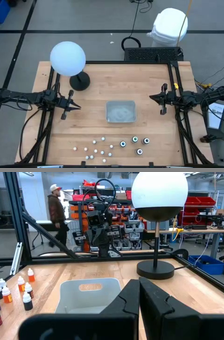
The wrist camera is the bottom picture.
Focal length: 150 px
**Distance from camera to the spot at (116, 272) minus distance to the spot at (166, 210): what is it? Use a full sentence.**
The spot at (116, 272) sits deeper in the scene than the spot at (166, 210), by 5.7in.

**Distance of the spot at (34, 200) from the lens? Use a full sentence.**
The camera sees the spot at (34, 200) at a depth of 186.7in.

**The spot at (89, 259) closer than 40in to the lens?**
yes

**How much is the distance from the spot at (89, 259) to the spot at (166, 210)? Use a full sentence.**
The estimated distance from the spot at (166, 210) to the spot at (89, 259) is 16.6in.

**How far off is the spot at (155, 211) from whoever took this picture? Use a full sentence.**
The camera is separated from the spot at (155, 211) by 19.3in.

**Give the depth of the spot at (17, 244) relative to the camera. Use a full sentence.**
The distance from the camera to the spot at (17, 244) is 27.2in.

